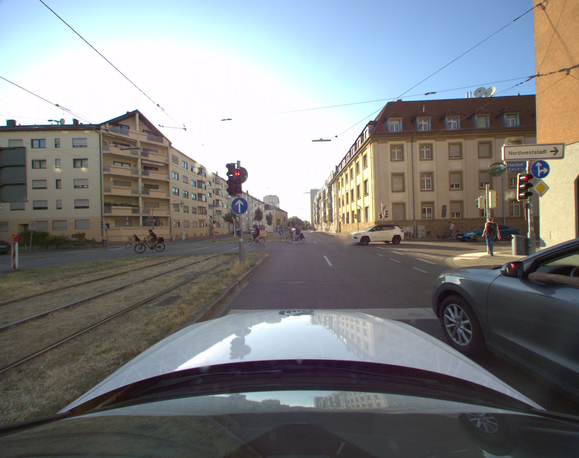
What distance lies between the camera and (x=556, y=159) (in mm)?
8017

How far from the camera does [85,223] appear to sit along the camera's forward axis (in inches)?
1170

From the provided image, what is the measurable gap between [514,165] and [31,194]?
16220 millimetres

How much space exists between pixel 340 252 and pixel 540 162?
853cm

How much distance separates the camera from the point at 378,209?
25045 mm

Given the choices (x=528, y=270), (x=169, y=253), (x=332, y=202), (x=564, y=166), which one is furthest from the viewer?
(x=332, y=202)

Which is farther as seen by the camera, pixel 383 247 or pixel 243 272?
pixel 383 247

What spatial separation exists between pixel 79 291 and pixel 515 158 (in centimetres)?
1335

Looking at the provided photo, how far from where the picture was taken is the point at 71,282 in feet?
21.5

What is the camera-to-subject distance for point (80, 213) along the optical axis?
29.7 m

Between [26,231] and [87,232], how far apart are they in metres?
5.83

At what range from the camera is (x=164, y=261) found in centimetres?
1053

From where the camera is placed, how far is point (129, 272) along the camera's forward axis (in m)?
7.82

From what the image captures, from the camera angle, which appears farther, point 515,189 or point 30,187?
point 515,189

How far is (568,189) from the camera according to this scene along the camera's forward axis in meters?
7.59

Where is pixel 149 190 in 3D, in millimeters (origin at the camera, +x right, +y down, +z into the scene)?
(-21199, -5460, 31895)

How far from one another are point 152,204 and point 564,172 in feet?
136

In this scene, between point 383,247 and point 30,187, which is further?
point 383,247

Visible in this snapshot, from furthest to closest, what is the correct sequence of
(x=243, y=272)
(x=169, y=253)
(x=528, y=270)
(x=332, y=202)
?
(x=332, y=202)
(x=169, y=253)
(x=243, y=272)
(x=528, y=270)

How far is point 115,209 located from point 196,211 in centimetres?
1637

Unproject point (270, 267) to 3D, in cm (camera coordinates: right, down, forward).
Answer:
(-89, 150, 821)

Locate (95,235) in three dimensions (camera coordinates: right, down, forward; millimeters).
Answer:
(-27129, 1057, 29633)

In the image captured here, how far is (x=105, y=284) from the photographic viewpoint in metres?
6.05
